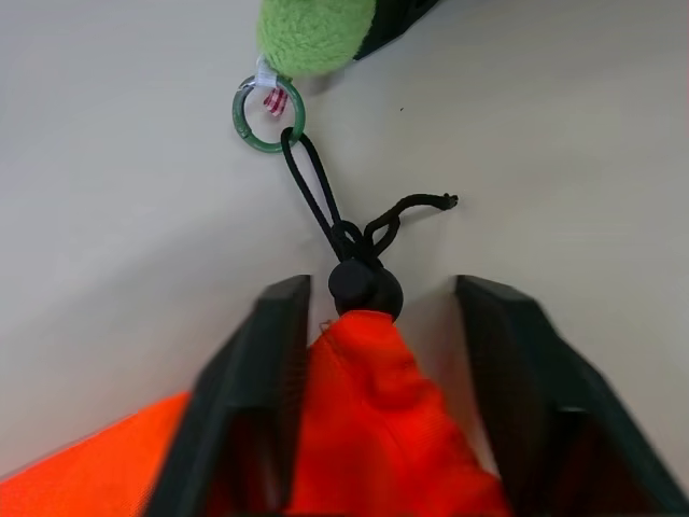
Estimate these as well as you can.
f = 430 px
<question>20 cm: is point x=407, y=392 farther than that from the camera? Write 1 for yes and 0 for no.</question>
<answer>0</answer>
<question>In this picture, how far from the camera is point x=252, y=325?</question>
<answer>about 7.9 cm</answer>
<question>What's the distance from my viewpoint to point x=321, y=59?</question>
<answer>about 11.0 cm</answer>
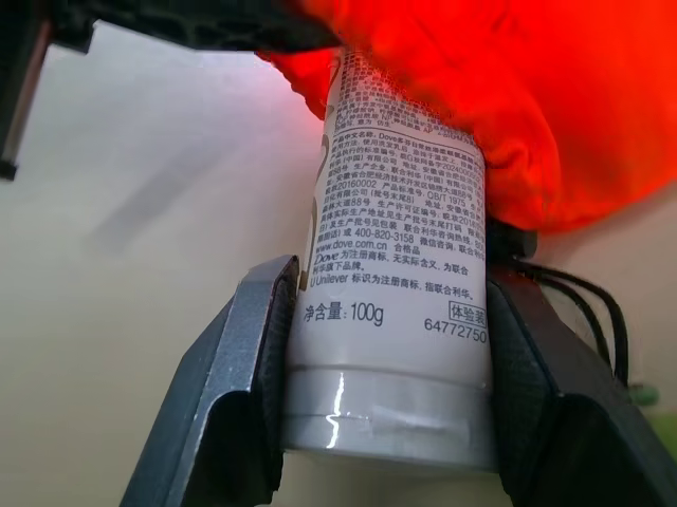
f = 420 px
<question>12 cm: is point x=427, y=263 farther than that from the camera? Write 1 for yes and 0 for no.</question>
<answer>0</answer>
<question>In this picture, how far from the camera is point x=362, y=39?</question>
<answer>about 9.0 cm</answer>
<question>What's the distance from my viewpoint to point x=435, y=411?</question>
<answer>about 6.5 cm</answer>
